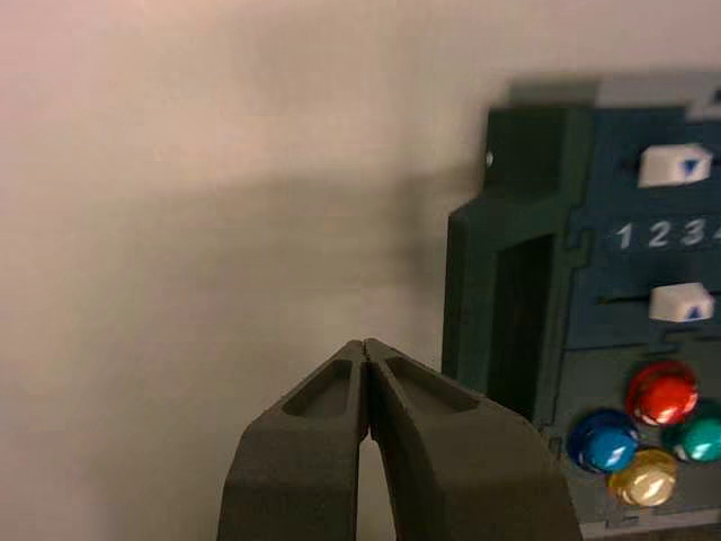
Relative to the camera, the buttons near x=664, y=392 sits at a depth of 22.8 cm.
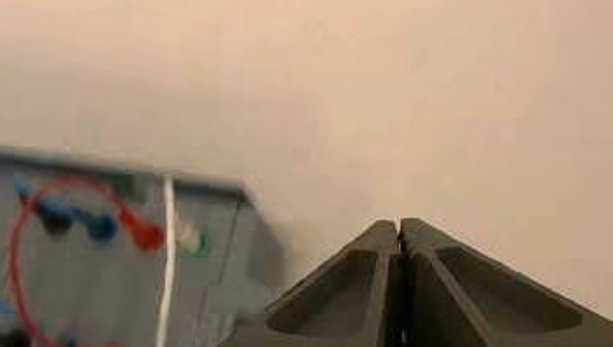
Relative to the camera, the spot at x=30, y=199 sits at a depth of 35.7 cm.
